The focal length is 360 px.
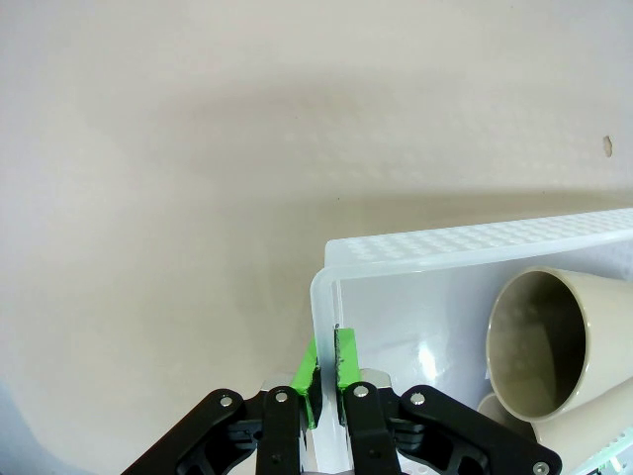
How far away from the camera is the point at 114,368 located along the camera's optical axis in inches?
10.03

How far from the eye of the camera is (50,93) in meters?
0.192

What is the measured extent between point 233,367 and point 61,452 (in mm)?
314

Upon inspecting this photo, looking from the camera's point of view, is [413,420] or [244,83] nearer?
[413,420]

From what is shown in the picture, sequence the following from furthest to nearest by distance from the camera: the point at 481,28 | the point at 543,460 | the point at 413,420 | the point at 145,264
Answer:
the point at 145,264 > the point at 481,28 > the point at 413,420 > the point at 543,460

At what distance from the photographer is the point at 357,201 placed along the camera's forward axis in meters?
0.208

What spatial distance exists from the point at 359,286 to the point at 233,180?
0.320ft

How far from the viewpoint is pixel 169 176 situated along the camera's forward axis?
0.681 ft

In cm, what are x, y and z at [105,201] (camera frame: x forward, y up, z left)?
(21.4, 2.8, 14.3)

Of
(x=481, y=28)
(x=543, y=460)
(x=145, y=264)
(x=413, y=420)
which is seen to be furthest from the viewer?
(x=145, y=264)

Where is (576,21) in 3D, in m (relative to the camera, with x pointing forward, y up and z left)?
(0.164, 0.152, -0.179)

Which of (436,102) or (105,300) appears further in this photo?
(105,300)

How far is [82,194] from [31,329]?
0.157 metres

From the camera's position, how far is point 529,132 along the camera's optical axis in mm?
191

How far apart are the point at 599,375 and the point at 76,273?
1.124 ft

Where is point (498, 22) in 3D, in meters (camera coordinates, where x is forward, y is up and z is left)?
(0.171, 0.136, -0.113)

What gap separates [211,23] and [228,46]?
0.020 metres

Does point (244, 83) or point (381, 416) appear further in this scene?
point (244, 83)

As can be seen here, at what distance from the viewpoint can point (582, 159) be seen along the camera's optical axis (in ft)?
0.633

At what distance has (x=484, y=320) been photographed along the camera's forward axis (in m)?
0.217

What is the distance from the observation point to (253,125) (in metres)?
0.197

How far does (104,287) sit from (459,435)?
24.8cm

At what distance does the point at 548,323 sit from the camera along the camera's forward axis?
20.4 cm
